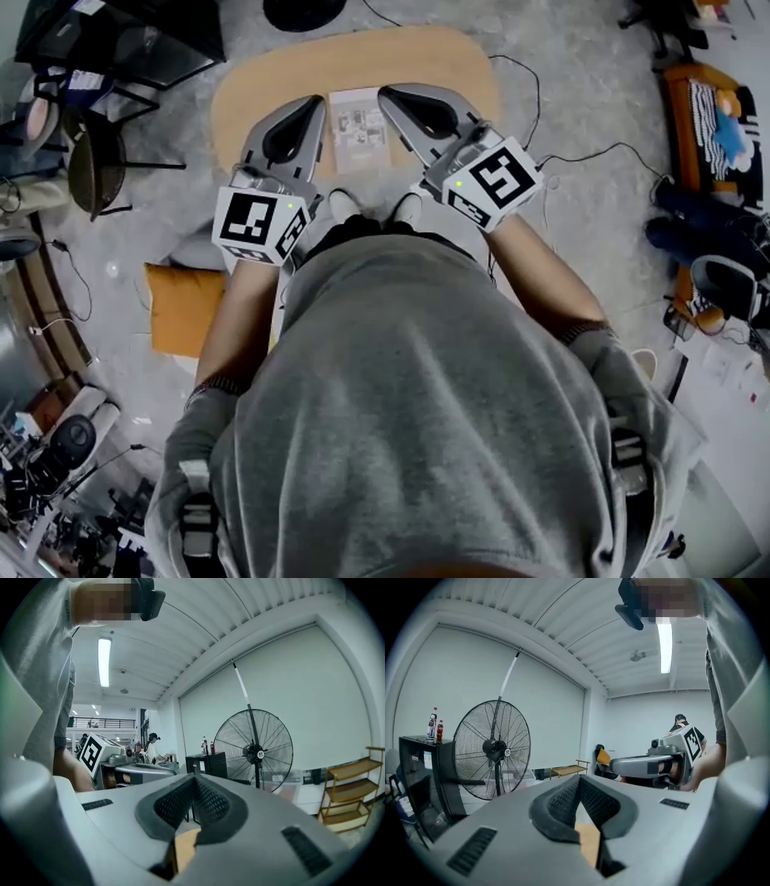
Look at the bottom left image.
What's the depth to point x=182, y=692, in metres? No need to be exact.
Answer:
I'd estimate 2.30 metres.
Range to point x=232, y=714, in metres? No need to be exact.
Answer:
Maybe 1.44 metres.
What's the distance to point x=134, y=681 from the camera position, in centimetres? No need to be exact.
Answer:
Looks like 187 centimetres.
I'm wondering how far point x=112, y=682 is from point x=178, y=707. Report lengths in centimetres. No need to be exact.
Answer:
approx 185 centimetres
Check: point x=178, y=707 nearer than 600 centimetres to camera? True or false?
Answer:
True.
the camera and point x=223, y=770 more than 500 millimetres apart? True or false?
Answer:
True.
